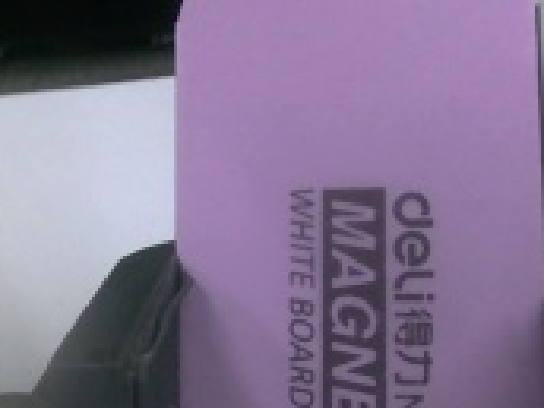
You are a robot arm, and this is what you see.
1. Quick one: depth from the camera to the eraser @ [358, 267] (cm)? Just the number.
8.0
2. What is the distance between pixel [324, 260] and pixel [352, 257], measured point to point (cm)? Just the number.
0.3
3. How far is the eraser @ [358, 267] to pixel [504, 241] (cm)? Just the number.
1.7
